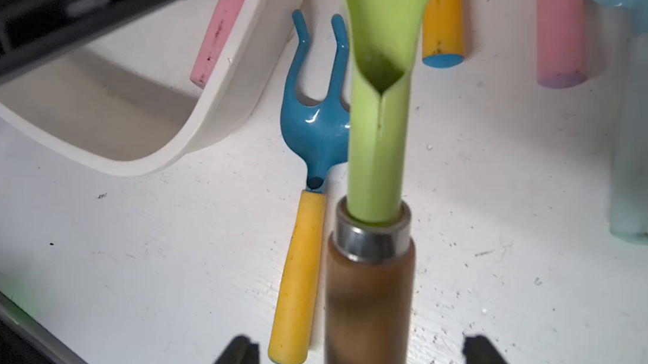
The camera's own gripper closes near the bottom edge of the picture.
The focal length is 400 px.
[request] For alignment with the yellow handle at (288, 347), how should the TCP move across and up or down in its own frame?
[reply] You'd move 4.0cm left and 13.4cm down.
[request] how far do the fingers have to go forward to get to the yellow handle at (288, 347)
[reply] Close to 10.1cm.
